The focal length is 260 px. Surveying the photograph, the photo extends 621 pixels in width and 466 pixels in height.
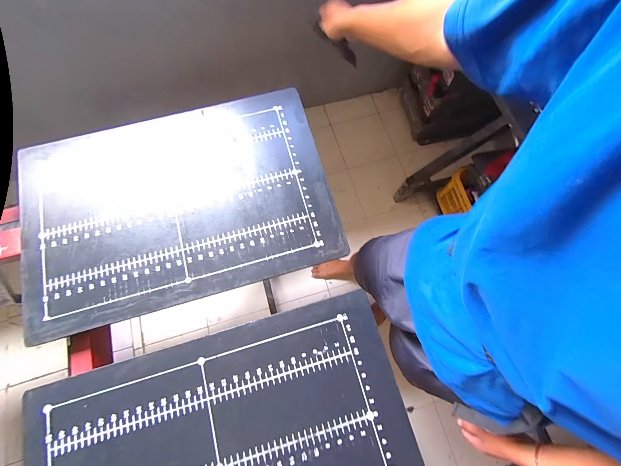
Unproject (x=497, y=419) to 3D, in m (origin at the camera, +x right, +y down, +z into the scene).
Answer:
(0.298, 0.296, 0.416)

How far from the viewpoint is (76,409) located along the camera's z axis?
427mm

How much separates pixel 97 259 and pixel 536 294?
26.15 inches

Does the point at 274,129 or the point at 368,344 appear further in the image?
the point at 274,129

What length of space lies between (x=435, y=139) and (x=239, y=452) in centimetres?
177.1

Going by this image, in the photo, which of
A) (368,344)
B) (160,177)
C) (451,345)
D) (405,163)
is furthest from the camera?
(405,163)

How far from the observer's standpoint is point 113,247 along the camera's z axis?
0.499 metres

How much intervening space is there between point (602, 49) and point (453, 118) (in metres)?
1.443

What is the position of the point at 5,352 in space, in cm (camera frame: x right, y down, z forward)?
(-149.4, 58.3, 128.2)

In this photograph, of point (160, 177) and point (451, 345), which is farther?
point (160, 177)

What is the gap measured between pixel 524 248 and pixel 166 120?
0.666 m

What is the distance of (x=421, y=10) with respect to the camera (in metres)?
0.352

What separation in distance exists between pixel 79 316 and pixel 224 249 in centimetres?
27.9

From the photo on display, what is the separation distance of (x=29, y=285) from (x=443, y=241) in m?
0.751

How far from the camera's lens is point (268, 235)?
512mm

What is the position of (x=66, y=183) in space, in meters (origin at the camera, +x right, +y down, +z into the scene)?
(-0.501, -0.101, 0.536)

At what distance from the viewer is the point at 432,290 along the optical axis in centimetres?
44.0

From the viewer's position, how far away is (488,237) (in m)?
0.265

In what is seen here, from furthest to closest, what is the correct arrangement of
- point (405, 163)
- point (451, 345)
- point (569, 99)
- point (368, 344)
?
1. point (405, 163)
2. point (368, 344)
3. point (451, 345)
4. point (569, 99)

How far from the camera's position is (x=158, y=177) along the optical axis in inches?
21.66

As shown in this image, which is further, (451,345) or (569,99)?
(451,345)

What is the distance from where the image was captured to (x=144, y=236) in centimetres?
50.6

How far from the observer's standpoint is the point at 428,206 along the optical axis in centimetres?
144.9
